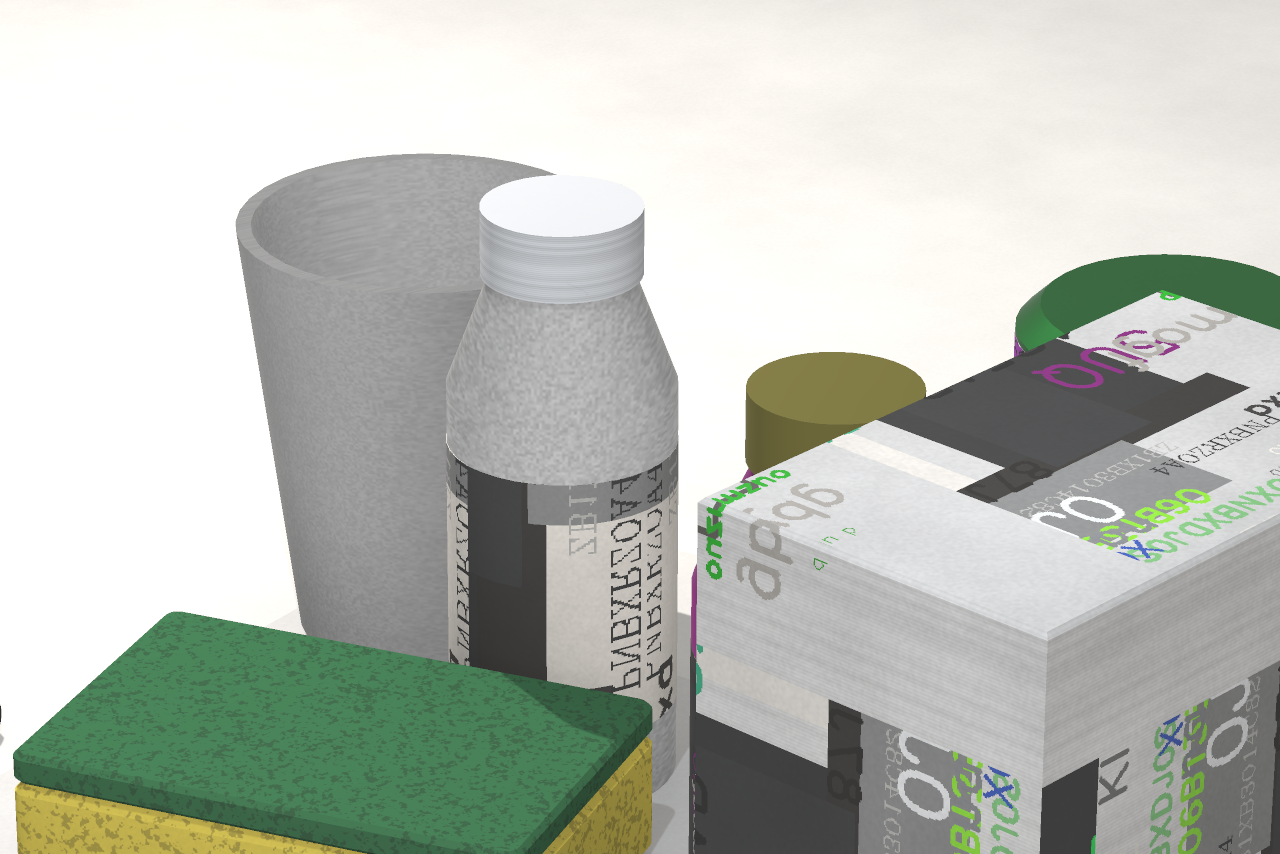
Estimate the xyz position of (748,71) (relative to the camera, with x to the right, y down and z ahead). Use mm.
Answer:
(27, -89, 1392)

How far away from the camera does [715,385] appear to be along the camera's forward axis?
47.82 inches

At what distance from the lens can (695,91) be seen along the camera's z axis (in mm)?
1379

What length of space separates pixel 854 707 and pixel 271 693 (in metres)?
0.268

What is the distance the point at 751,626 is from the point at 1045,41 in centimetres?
66.2

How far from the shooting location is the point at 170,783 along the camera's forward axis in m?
0.978

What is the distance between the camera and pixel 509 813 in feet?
3.176

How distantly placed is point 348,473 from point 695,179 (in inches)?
10.92

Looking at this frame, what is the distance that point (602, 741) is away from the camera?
99.3cm

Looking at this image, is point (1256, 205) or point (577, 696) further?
point (1256, 205)

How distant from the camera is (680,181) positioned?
52.14 inches

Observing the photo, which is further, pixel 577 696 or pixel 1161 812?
pixel 577 696

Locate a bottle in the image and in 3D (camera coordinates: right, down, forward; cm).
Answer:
[566, 454], at (-1.3, 0.5, 100.2)

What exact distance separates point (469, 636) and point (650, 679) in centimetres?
3.5

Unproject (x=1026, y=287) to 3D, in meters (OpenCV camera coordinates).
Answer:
(0.088, -0.032, 1.266)

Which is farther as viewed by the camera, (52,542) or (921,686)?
(52,542)

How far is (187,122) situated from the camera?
53.49 inches

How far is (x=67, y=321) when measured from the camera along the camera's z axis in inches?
49.04
